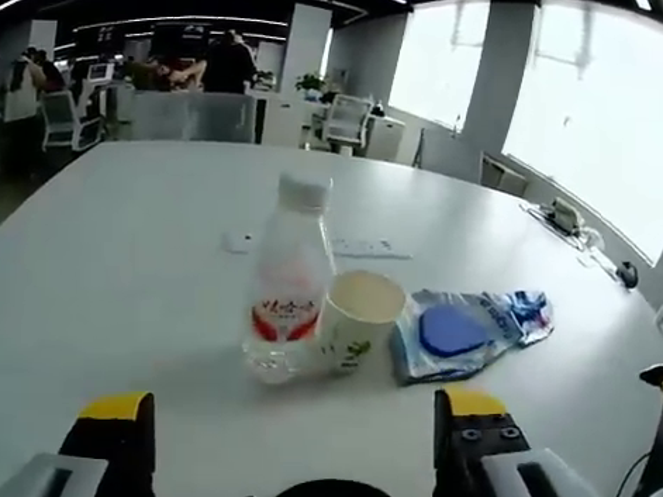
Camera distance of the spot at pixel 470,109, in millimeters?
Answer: I'd say 2702 millimeters.
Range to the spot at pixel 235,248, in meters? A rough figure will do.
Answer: Roughly 0.39 meters.
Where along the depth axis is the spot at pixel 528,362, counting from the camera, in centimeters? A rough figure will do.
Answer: Estimated at 33 centimeters.
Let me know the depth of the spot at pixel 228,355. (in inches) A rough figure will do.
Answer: Somewhere near 10 inches.
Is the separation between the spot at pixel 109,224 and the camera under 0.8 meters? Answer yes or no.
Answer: yes
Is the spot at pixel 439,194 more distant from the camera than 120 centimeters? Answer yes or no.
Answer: no
